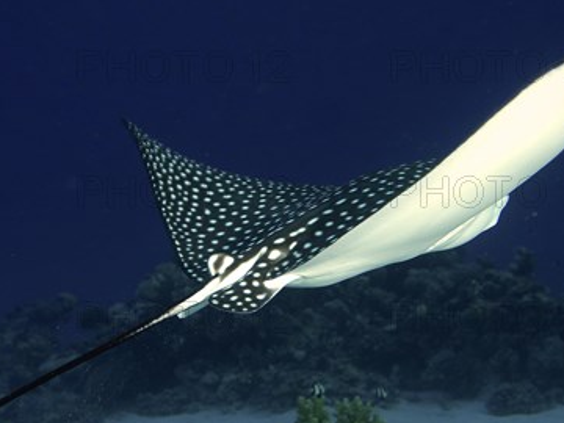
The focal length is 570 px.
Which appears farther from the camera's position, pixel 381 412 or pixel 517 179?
pixel 381 412

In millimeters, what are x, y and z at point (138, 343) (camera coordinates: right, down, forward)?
(-3167, 2922, 12252)

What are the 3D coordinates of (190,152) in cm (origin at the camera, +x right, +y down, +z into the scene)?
(-1233, -782, 7577)

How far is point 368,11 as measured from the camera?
74.0 m

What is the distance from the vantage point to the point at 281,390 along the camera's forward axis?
426 inches

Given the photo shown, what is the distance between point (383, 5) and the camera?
73.6m

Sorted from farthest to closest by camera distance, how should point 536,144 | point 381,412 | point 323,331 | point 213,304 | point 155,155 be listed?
point 323,331
point 381,412
point 155,155
point 213,304
point 536,144

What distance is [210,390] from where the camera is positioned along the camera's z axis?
1153 cm

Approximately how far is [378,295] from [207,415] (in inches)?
175

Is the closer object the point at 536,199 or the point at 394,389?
the point at 394,389

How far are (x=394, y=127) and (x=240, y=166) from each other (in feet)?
65.5

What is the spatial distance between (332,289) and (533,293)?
3988 millimetres

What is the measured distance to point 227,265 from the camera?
332cm

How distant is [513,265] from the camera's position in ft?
41.7

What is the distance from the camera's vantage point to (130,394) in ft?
39.9

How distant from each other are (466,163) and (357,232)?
71cm

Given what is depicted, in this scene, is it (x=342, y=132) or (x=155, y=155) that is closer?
(x=155, y=155)

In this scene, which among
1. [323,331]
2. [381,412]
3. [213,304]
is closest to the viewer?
[213,304]

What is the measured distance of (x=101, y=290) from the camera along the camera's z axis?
56416mm

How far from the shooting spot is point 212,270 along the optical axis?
342 centimetres

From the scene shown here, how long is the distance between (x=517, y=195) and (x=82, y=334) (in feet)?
136

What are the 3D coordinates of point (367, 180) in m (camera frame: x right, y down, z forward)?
(0.58, -0.21, 4.05)

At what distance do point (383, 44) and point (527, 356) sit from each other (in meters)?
68.6
